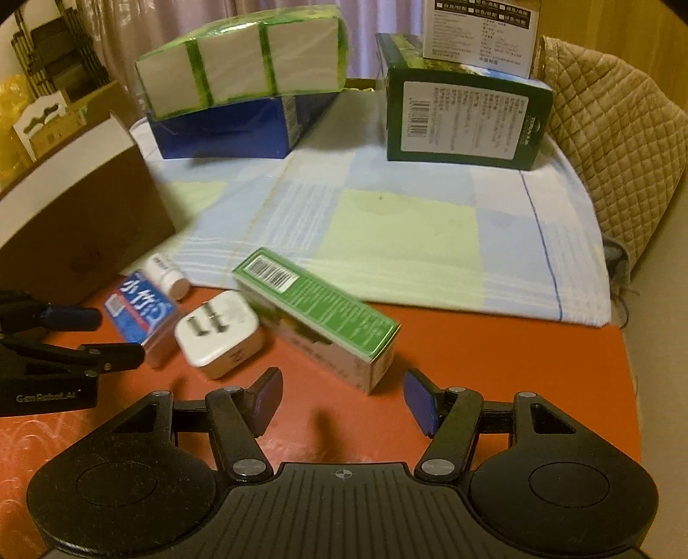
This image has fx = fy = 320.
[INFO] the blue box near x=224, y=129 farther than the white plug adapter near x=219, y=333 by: 14.3 cm
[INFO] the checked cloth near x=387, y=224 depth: 30.7 cm
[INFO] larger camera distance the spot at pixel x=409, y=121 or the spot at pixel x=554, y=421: the spot at pixel x=409, y=121
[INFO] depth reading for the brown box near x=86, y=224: 23.1 cm
